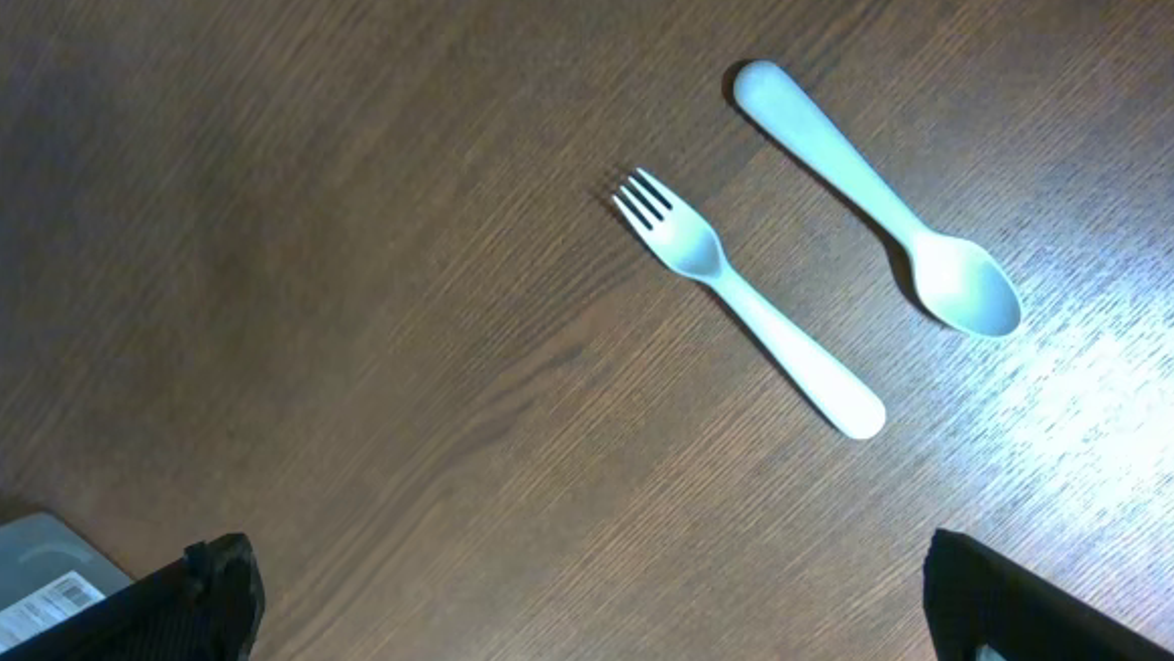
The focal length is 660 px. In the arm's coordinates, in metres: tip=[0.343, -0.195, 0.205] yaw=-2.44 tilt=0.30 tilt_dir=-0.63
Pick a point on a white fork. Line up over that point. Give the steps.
White fork: at (669, 225)
Spot straight below the gripper: (612, 343)
Error right in the image ~ 0.025 m
Error up in the image ~ 0.054 m
Image right, in the arm's axes = (cos(yaw), sin(yaw)) = (cos(-2.44), sin(-2.44)) = (-0.764, -0.645)
Image up, in the arm's axes = (-sin(yaw), cos(yaw)) = (0.645, -0.764)
Move = error right * image right + error up * image up = 0.025 * (-0.764, -0.645) + 0.054 * (0.645, -0.764) = (0.016, -0.057) m
Target = tip + move = (0.343, -0.195) + (0.016, -0.057) = (0.359, -0.252) m
Distance to move = sqrt(0.016**2 + (-0.057)**2) = 0.059 m
Lined up before moving (within 0.02 m)? 0.059 >= 0.02, so no
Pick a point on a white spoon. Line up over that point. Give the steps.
White spoon: at (966, 290)
Spot straight below the gripper: (612, 343)
Error right in the image ~ 0.154 m
Error up in the image ~ 0.027 m
Image right, in the arm's axes = (cos(yaw), sin(yaw)) = (cos(-2.44), sin(-2.44)) = (-0.764, -0.645)
Image up, in the arm's axes = (-sin(yaw), cos(yaw)) = (0.645, -0.764)
Move = error right * image right + error up * image up = 0.154 * (-0.764, -0.645) + 0.027 * (0.645, -0.764) = (-0.100, -0.120) m
Target = tip + move = (0.343, -0.195) + (-0.100, -0.120) = (0.243, -0.315) m
Distance to move = sqrt((-0.100)**2 + (-0.120)**2) = 0.156 m
Lined up before moving (within 0.02 m)? 0.156 >= 0.02, so no
